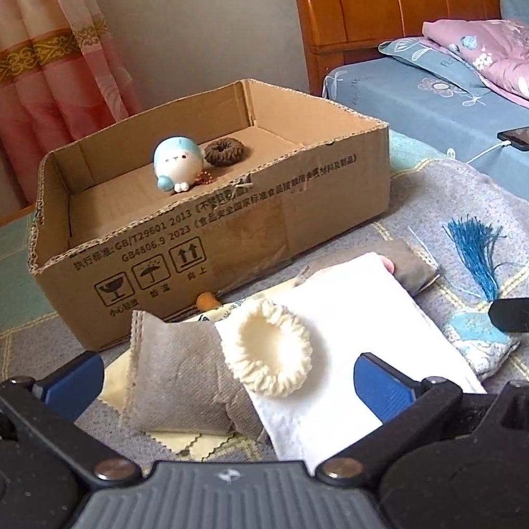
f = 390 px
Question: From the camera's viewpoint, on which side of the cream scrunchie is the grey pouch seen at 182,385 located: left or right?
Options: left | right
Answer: left

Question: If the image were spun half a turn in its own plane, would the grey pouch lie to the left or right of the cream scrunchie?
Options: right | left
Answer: right

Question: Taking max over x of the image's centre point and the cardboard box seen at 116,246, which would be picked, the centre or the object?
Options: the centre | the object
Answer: the centre

